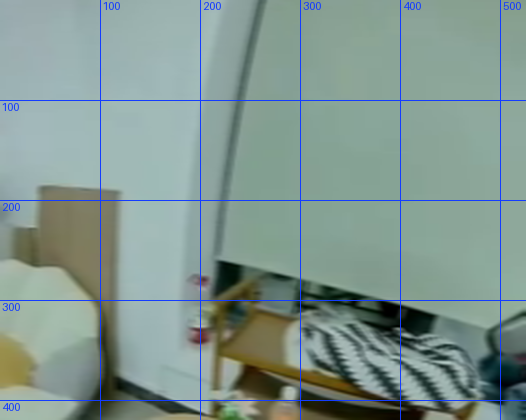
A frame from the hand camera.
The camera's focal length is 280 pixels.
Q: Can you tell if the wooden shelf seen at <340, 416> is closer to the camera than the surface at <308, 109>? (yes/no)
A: yes
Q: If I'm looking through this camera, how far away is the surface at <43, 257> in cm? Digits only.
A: 131.5
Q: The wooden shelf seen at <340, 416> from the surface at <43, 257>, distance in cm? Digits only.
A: 161.0
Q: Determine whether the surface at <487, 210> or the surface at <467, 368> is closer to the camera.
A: surface at <467, 368>
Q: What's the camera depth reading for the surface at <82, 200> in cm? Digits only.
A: 122.7
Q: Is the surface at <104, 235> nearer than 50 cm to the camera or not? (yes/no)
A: no
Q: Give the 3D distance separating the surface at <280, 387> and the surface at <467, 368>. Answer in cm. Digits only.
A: 59.5
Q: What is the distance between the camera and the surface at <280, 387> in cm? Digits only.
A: 80.2
